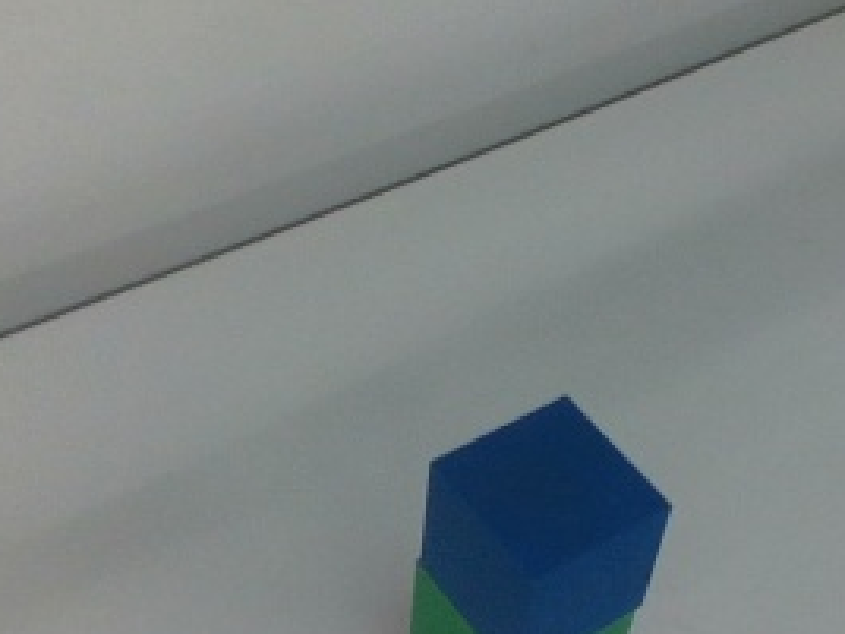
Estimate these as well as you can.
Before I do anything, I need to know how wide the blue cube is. 68 mm.
